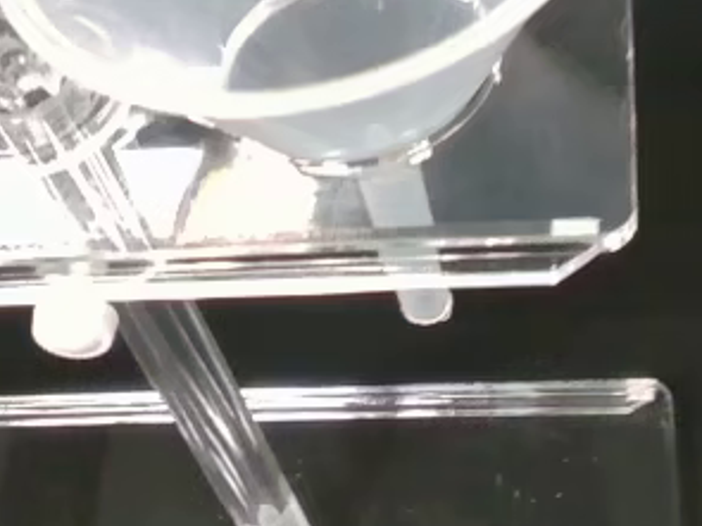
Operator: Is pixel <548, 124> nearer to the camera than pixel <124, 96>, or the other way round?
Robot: That would be pixel <124, 96>.
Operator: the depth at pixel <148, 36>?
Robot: 22.8 centimetres from the camera.
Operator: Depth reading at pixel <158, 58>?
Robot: It's roughly 22.5 centimetres from the lens.
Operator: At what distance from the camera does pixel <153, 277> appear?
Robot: Estimated at 21.8 centimetres.
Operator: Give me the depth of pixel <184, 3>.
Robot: The camera is 23.7 centimetres from pixel <184, 3>.
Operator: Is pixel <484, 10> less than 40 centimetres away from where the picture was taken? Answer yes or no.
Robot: Yes.
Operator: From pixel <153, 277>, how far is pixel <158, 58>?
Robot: 3.5 centimetres
